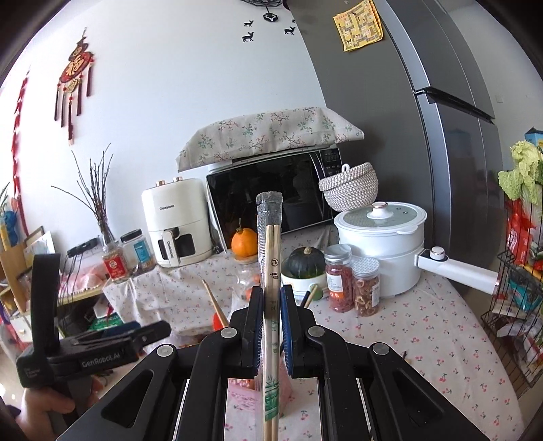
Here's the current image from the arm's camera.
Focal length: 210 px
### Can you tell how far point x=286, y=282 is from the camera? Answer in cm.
50.7 cm

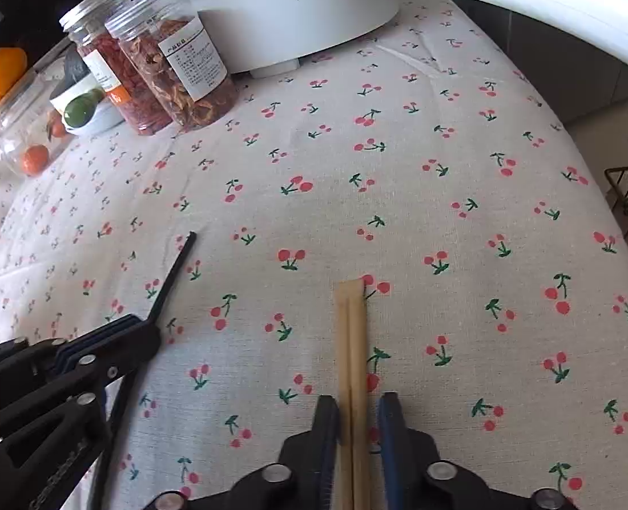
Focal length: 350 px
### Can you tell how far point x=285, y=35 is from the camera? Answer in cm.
23.3 cm

